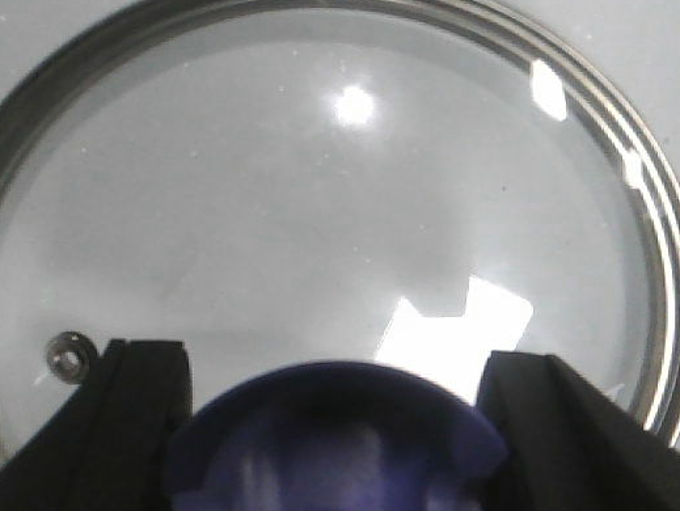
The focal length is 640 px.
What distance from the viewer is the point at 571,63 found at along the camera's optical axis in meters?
0.136

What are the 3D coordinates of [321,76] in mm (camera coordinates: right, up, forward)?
(-4, 38, 135)

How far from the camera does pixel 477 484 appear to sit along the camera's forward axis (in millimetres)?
97

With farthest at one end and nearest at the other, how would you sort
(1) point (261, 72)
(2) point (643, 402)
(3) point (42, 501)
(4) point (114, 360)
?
(2) point (643, 402) → (1) point (261, 72) → (4) point (114, 360) → (3) point (42, 501)

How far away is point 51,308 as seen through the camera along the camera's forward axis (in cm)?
14.7

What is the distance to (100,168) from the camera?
0.138 m

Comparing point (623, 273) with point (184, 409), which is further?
point (623, 273)

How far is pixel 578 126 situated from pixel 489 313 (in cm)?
4.7

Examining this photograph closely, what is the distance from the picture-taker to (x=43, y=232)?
0.141 m

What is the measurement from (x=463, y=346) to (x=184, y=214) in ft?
0.240

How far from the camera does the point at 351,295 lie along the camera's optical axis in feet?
0.494

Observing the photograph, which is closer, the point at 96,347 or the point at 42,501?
the point at 42,501

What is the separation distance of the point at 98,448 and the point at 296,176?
0.074m

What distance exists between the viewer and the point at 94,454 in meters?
0.084

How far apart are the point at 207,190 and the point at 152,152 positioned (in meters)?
0.014

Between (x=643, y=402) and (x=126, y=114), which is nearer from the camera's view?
(x=126, y=114)

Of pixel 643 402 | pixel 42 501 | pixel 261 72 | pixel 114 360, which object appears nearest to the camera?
pixel 42 501

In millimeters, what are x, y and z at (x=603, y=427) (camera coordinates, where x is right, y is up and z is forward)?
(36, -23, 88)

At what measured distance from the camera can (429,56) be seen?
0.135 m

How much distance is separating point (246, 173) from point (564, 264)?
0.076 m

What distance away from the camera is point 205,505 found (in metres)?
0.095

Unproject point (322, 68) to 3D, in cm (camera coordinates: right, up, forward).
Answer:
(-0.4, 3.9, 13.4)
